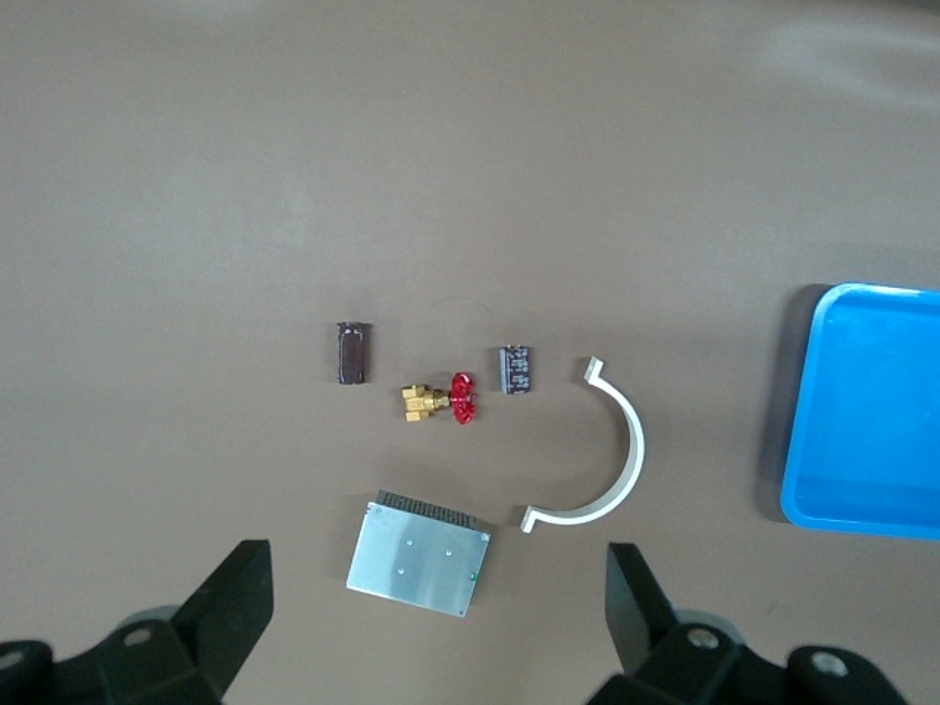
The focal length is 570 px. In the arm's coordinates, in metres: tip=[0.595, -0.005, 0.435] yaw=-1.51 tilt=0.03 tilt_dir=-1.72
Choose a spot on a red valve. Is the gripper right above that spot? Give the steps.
Red valve: pixel (461, 385)
Going straight down, the gripper lands at: (452, 383)
Error right in the picture ≈ 0.009 m
Error up in the picture ≈ -0.002 m
Picture right, in the arm's axes = (cos(yaw), sin(yaw)) = (cos(-1.51), sin(-1.51)) = (0.061, -0.998)
Picture up, in the arm's axes = (-sin(yaw), cos(yaw)) = (0.998, 0.061)
Move = error right * picture right + error up * picture up = 0.009 * (0.061, -0.998) + (-0.002) * (0.998, 0.061) = (-0.001, -0.009) m
Goal = tip + move = (0.595, -0.005) + (-0.001, -0.009) = (0.594, -0.014) m
Distance to move = sqrt((-0.001)^2 + (-0.009)^2) = 0.009 m
Lined up (within 0.02 m)? 0.009 < 0.02, so yes
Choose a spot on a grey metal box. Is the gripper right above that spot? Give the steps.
Grey metal box: pixel (419, 550)
Going straight down, the gripper lands at: (452, 383)
Error right in the picture ≈ -0.039 m
Error up in the picture ≈ -0.173 m
Picture right, in the arm's axes = (cos(yaw), sin(yaw)) = (cos(-1.51), sin(-1.51)) = (0.061, -0.998)
Picture up, in the arm's axes = (-sin(yaw), cos(yaw)) = (0.998, 0.061)
Move = error right * picture right + error up * picture up = -0.039 * (0.061, -0.998) + (-0.173) * (0.998, 0.061) = (-0.175, 0.028) m
Goal = tip + move = (0.595, -0.005) + (-0.175, 0.028) = (0.420, 0.023) m
Distance to move = sqrt((-0.175)^2 + 0.028^2) = 0.177 m
Lined up (within 0.02 m)? 0.177 >= 0.02, so no
